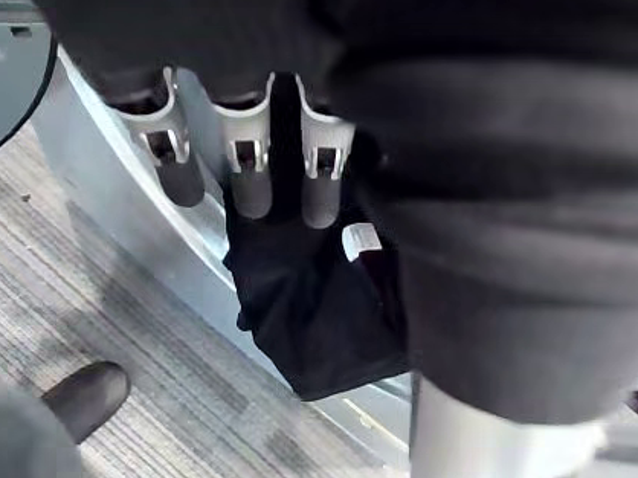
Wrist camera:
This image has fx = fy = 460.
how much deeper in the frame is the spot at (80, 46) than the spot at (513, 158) Around 3.3 centimetres deeper.
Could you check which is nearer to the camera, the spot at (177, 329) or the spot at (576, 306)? The spot at (576, 306) is nearer.
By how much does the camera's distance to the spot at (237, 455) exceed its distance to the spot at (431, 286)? Close to 48.4 centimetres.
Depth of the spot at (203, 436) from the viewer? That's 55.1 centimetres.
